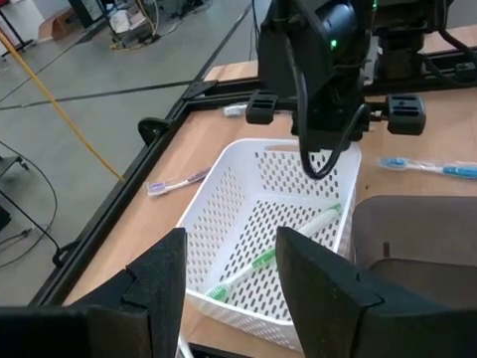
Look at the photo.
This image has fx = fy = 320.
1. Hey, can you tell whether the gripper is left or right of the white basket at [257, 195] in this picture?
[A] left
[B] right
A
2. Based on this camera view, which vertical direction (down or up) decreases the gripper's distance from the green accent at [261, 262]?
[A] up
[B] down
B
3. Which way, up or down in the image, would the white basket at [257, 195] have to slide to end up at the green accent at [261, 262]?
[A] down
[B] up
A
